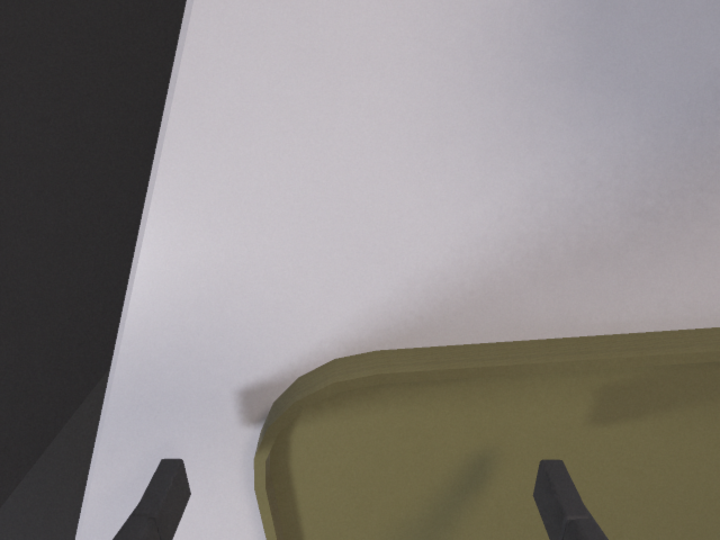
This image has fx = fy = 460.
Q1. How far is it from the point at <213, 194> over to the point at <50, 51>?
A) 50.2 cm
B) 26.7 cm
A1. A

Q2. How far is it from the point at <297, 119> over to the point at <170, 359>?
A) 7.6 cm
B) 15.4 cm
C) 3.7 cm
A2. A

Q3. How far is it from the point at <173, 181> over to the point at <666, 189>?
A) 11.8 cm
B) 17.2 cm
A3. A

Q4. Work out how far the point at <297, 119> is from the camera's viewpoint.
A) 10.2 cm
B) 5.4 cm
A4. A

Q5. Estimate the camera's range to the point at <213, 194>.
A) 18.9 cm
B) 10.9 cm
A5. B

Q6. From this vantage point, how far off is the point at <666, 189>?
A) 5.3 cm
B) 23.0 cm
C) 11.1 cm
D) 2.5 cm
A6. C

